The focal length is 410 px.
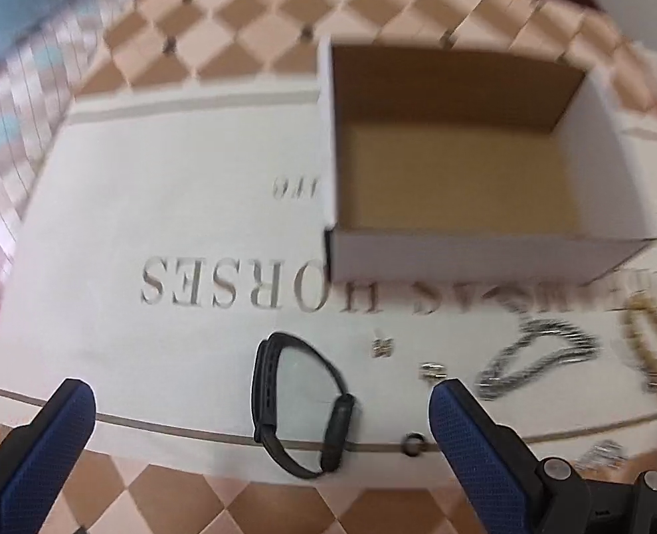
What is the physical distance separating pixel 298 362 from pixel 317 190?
0.10 metres

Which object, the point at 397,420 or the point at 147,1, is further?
the point at 147,1

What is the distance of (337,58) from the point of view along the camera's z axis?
0.721 feet

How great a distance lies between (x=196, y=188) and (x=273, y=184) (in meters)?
0.05

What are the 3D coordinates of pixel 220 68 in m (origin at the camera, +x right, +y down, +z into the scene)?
(-0.081, -0.159, 0.288)

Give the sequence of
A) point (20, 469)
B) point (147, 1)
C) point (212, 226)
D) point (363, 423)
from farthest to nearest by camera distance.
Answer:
point (147, 1)
point (212, 226)
point (363, 423)
point (20, 469)

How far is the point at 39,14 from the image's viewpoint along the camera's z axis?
10.75 inches

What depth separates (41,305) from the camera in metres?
0.23

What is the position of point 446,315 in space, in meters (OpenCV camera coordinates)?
(0.067, 0.027, 0.223)

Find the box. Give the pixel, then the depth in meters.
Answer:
(462, 164), 0.254 meters

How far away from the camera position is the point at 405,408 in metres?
0.21

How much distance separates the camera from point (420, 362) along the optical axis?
0.21m

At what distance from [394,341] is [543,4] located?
0.39m

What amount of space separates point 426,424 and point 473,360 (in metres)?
0.04

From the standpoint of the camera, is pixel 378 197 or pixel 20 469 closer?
pixel 20 469

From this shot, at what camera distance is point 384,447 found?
20.0 centimetres

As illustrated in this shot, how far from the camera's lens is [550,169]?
25.2 cm

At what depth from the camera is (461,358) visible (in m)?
0.21
